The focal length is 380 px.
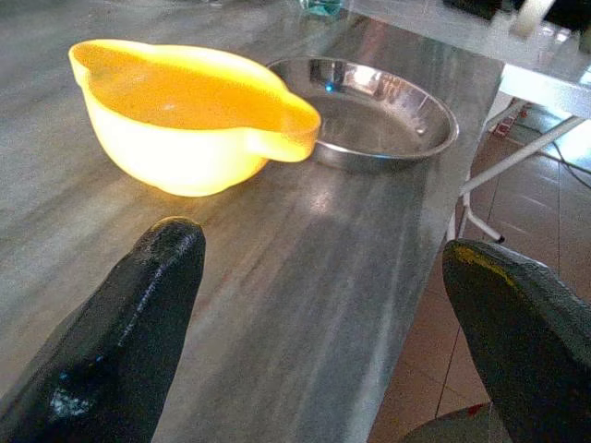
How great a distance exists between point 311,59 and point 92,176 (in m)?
0.210

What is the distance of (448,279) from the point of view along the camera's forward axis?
9.8cm

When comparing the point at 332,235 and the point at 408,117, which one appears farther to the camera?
the point at 408,117

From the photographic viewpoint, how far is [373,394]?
159mm

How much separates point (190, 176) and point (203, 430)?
112mm

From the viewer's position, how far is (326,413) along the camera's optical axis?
148 mm

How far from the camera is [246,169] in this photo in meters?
0.194

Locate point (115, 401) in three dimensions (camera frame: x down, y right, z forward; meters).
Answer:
(0.028, -0.029, 0.059)

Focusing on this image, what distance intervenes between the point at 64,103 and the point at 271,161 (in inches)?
6.18

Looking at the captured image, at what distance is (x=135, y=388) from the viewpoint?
0.207ft

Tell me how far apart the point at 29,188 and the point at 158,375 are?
0.184 m

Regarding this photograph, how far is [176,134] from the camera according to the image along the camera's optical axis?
167mm

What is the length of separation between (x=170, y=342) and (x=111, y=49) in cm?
20.8

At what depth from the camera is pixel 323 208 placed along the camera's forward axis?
239 mm

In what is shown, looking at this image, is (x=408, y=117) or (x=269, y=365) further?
(x=408, y=117)

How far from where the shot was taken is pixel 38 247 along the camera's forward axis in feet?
0.578

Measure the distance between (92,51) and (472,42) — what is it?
2.067 feet

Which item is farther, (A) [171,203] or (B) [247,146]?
(A) [171,203]

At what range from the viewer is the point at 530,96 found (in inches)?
23.28

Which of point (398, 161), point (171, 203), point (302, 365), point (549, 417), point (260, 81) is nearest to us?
point (549, 417)

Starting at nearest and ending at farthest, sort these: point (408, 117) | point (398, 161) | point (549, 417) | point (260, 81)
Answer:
point (549, 417), point (260, 81), point (398, 161), point (408, 117)

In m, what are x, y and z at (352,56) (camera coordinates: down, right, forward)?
(-0.210, 0.064, 0.471)

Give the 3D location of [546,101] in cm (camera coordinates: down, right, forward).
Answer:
(-19.2, 38.7, 59.0)
